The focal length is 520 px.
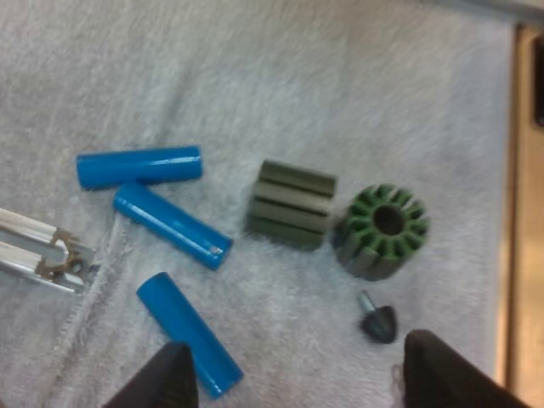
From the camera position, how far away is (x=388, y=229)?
25.9 centimetres

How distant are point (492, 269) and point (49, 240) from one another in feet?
0.765

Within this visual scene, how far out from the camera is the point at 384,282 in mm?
281

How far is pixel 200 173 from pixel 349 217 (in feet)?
0.293

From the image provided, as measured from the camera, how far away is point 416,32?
0.361 m

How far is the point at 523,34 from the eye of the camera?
378mm

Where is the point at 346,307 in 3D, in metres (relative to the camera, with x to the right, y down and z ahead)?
(0.034, 0.050, 0.273)

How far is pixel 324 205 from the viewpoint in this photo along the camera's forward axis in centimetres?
26.1

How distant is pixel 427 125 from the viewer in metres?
0.329

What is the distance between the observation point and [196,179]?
29.6cm

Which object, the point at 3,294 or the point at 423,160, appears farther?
the point at 423,160

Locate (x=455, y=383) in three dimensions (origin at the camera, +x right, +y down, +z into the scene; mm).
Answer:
(27, 27, 81)

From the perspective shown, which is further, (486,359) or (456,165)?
(456,165)

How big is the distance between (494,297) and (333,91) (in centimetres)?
15.7

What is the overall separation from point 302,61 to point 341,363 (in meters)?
0.192

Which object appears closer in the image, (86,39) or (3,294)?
(3,294)

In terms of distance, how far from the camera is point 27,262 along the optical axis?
24.4 centimetres
